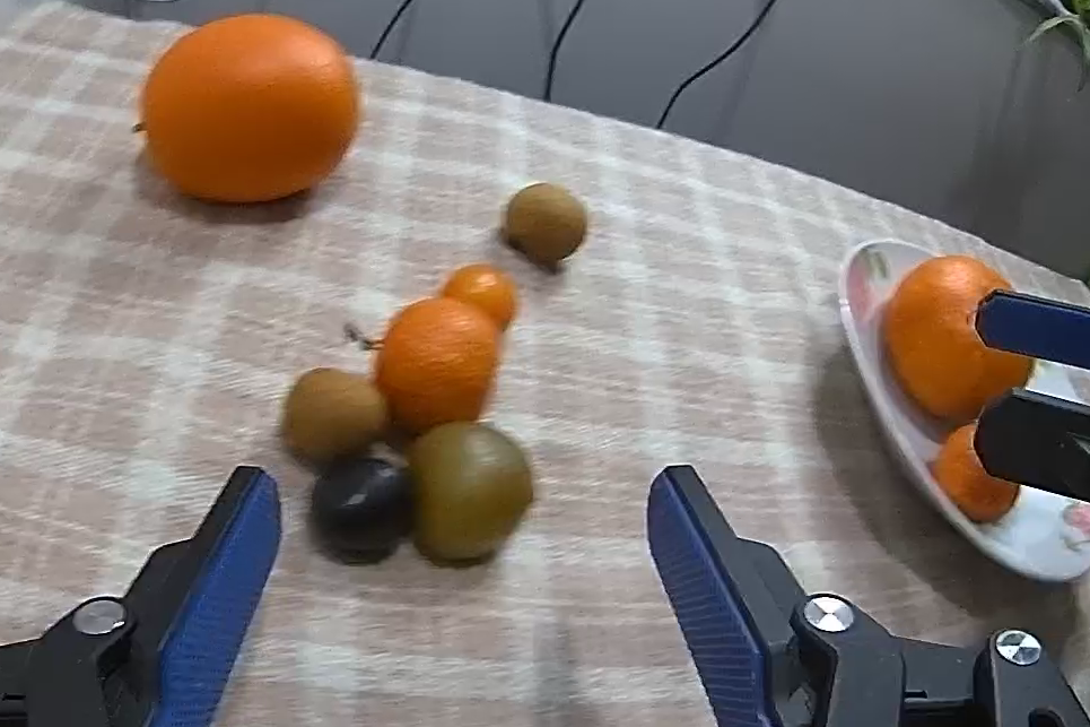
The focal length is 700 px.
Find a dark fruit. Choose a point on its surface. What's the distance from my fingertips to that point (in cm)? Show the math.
Where the fingertips would meet: at (465, 479), depth ≈ 13.1 cm
Dark fruit: at (363, 496), depth ≈ 15.3 cm
Forward = object depth − fingertip depth = 15.3 − 13.1 = 2.2 cm
Right of the fingertips ≈ -2.3 cm
Down from the fingertips ≈ 1.0 cm
Total distance = √(forward² + right² + down²) = √(2.2² + (-2.3)² + 1.0²) = 3.3 cm
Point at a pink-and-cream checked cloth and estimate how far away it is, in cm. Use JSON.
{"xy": [5, 374], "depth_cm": 16.1}
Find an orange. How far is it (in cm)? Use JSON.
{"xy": [250, 109], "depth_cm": 20.3}
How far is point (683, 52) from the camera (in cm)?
51.2
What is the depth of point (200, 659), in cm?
7.7
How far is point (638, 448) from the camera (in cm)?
20.8
